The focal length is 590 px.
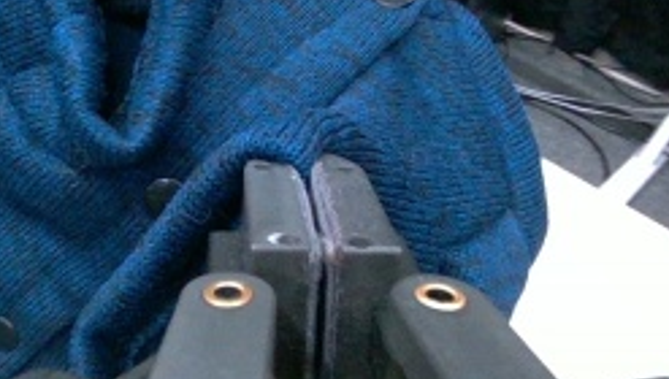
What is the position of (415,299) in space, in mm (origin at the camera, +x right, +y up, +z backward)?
(9, -13, -72)

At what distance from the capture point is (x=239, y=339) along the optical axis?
62 millimetres

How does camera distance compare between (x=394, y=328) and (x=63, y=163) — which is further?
(x=63, y=163)

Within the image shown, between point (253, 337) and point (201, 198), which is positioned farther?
point (201, 198)

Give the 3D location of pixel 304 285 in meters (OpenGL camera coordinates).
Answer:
(-0.004, -0.012, -0.077)

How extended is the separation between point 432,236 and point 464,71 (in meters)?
0.050

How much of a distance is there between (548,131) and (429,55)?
5.898ft

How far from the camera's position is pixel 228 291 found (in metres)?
0.071

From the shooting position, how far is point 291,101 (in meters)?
0.122

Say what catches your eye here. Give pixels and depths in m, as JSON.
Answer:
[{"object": "garment", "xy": [115, 131], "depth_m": 0.128}]

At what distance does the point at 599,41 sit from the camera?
210.1cm

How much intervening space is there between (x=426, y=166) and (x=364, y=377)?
0.058m

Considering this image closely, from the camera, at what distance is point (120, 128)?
0.428ft

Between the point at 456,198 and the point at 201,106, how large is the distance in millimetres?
60

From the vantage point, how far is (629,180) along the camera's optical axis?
1.661 m

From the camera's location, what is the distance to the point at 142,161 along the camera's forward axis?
13.4 cm

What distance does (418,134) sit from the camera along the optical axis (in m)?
0.141

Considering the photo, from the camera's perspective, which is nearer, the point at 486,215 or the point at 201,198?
the point at 201,198
